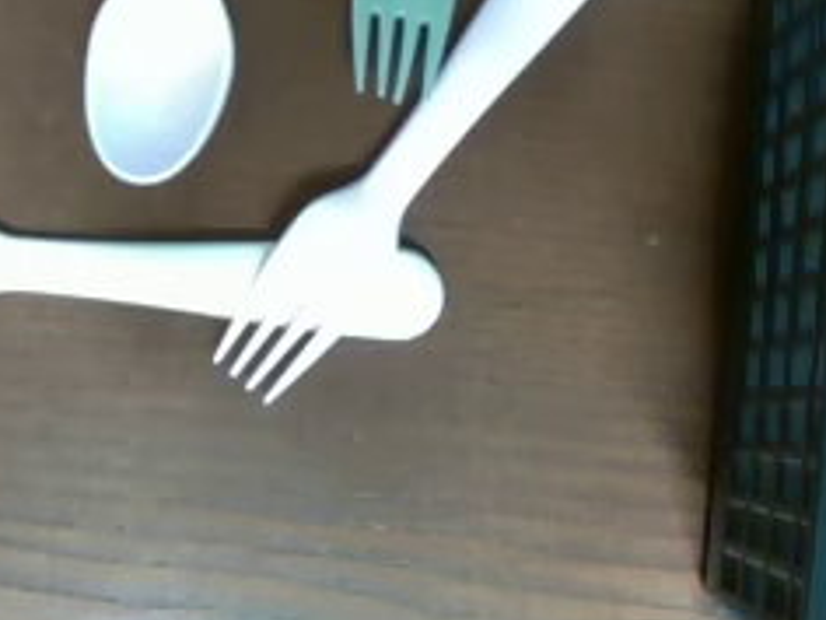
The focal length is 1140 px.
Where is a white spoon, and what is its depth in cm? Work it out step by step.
Position in the image: (166, 50)
Endpoints: (104, 4), (223, 5)
Size in the image = √((223 - 104)² + (5 - 4)²) = 119 px
Physical size ≈ 2.7 cm
Depth = focal length · physical size / size in the image = 1140 · 2.7 / 119 = 25.9 cm
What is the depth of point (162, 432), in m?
0.277
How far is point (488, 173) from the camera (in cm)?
28.4
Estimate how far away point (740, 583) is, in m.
0.269
